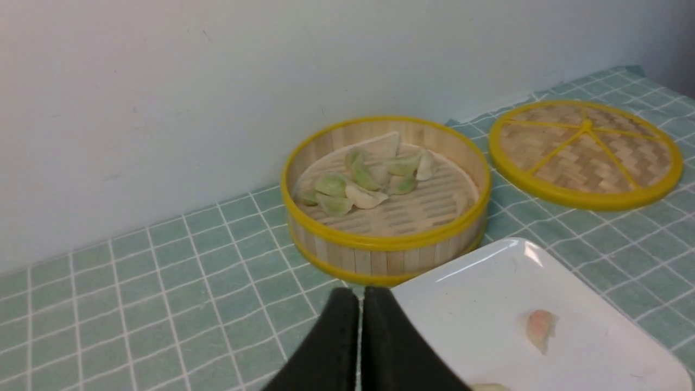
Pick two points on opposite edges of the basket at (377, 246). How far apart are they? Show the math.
Real size ≈ 23.6 cm
Opposite edges: (283, 201), (487, 201)
Size in the image = 487 - 283 = 204 px
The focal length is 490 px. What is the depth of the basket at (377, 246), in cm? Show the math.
Depth = focal length × real size / size in the image = 490 × 23.6 / 204 = 56.7 cm
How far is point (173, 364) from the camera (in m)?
0.49
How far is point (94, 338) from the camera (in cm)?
52.0
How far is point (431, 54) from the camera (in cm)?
71.7
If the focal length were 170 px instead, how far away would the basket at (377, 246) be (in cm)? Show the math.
Depth = focal length × real size / size in the image = 170 × 23.6 / 204 = 19.7 cm
